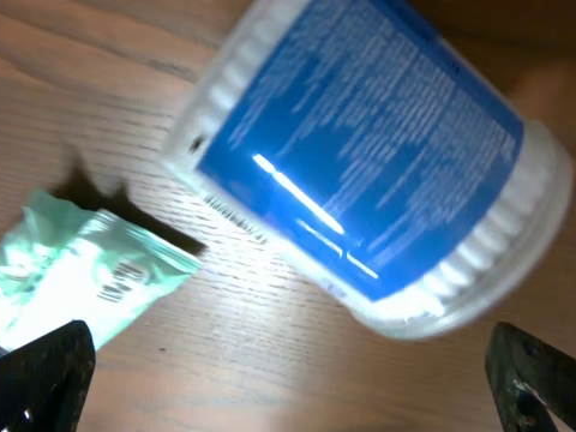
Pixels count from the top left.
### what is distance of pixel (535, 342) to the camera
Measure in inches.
Estimated at 3.3 in.

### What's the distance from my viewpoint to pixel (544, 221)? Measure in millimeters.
Somewhere near 89 mm.

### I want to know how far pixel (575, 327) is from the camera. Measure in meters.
The camera is 0.197 m from pixel (575, 327).

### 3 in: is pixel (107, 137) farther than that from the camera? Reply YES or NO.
YES

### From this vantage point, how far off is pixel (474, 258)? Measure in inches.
About 3.5 in.

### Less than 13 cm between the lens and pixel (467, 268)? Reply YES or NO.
YES

